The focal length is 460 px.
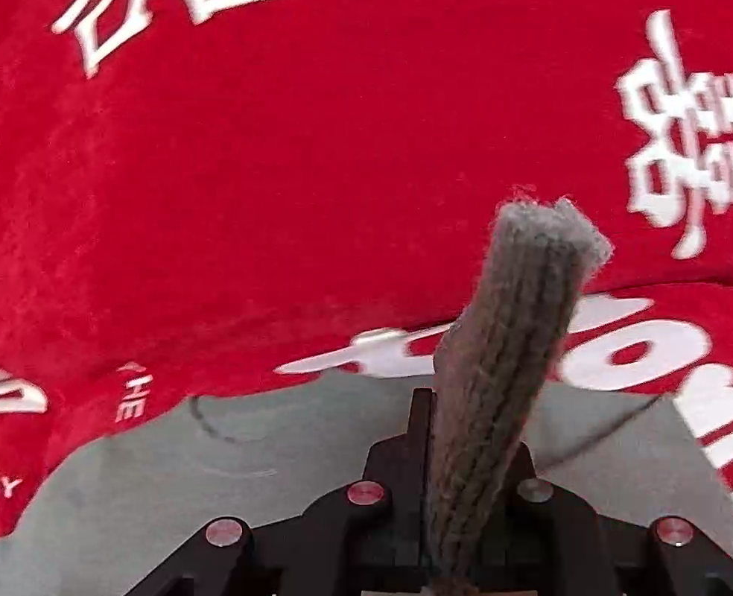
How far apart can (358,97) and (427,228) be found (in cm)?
10.2

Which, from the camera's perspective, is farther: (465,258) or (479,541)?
(465,258)

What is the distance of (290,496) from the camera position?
0.933 feet

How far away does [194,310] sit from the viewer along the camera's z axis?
347 mm

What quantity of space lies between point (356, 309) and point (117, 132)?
234mm

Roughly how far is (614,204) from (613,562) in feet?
1.014

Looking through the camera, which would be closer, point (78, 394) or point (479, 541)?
point (479, 541)

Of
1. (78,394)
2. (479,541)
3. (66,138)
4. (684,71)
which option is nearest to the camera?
(479,541)

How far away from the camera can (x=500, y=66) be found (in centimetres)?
27.6

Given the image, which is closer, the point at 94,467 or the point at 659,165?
the point at 659,165

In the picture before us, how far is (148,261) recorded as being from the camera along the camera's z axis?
32.6 centimetres

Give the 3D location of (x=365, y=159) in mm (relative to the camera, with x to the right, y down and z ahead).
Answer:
(-2, -92, 297)

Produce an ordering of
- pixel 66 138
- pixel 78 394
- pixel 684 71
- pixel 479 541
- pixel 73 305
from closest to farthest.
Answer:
1. pixel 479 541
2. pixel 684 71
3. pixel 66 138
4. pixel 73 305
5. pixel 78 394

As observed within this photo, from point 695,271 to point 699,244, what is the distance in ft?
0.109

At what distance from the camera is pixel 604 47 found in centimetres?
26.9

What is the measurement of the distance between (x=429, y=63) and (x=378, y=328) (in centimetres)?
21.3

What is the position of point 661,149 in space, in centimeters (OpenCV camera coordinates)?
(22.5, -11.7, 28.7)

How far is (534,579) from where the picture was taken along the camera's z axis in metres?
0.063

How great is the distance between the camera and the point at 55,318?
35.0 centimetres

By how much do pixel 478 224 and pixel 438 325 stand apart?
11.4cm

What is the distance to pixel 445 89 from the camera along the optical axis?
0.282 m

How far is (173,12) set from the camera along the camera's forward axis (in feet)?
0.866

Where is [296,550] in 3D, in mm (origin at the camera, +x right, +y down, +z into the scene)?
(-13, 39, 64)
